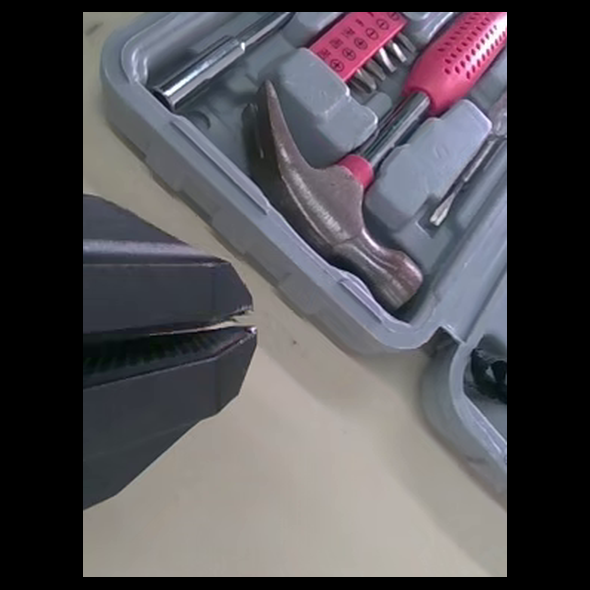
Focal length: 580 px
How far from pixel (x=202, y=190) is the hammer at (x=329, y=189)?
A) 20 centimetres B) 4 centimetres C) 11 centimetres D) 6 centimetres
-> B)
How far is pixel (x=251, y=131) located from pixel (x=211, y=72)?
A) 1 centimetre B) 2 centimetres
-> B)
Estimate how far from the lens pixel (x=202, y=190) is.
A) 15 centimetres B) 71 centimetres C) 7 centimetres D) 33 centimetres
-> A)
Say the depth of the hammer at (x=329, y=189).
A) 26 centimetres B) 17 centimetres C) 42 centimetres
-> B)
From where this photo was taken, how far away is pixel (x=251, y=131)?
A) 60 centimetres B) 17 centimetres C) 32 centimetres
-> B)
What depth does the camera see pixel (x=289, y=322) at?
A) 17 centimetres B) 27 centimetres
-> A)
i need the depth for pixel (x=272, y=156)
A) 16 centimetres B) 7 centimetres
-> A)
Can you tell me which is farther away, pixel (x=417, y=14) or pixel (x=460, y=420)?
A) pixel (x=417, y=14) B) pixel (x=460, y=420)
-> A)
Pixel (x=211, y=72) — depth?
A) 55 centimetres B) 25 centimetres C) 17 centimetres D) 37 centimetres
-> C)
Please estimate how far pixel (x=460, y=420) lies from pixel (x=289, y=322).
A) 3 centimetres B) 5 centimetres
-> B)
